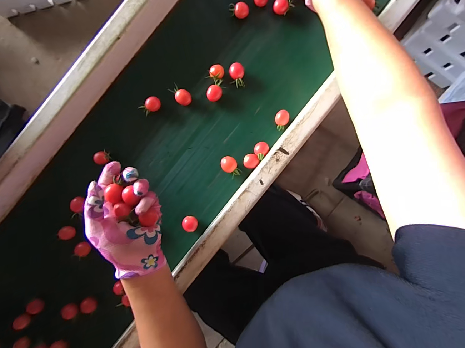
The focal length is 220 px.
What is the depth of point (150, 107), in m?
0.382
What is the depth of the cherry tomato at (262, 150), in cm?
38.6
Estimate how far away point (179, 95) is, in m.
0.382
